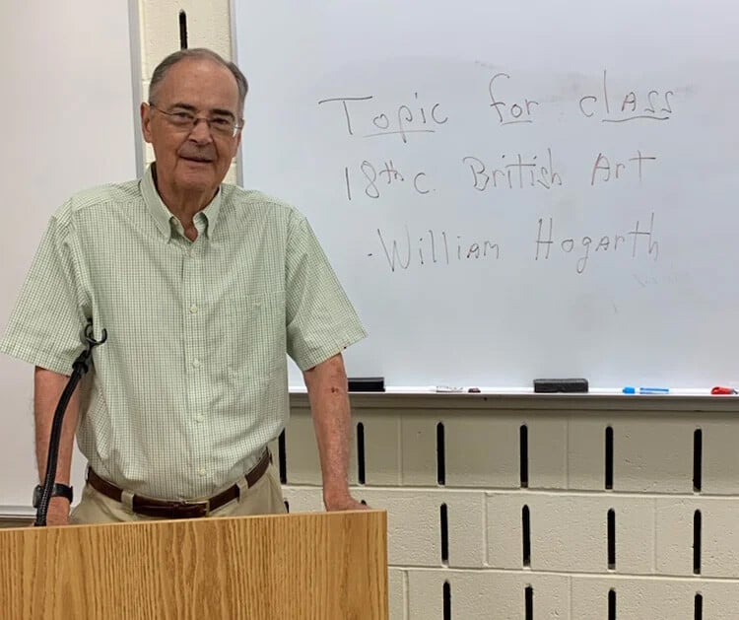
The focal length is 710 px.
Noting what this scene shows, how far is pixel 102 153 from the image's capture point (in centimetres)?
178

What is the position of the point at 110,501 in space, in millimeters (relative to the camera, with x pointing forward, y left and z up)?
(1312, 477, -353)

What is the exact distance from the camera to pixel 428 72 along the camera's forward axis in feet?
5.49

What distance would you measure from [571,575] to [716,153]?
1053mm

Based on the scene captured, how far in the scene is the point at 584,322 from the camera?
5.49 feet

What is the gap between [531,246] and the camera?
66.1 inches

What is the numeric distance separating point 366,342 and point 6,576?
101 cm

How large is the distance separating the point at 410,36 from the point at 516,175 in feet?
1.35

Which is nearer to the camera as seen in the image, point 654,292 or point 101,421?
point 101,421

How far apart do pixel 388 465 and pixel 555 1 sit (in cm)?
116

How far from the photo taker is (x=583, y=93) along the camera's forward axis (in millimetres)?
1630

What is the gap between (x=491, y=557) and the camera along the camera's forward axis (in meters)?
1.77

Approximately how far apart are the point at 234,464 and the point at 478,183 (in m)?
0.86

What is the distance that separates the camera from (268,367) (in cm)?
136

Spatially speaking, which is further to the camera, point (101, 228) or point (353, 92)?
point (353, 92)

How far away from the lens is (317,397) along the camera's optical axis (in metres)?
1.37

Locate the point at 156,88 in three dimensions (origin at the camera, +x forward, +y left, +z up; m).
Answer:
(1.28, 0.38, 0.40)

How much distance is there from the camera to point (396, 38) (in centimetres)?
167

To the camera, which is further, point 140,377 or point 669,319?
point 669,319

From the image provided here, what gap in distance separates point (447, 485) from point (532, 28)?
3.62 feet

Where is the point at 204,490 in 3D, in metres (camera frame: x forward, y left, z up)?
(1.29, 0.30, -0.33)
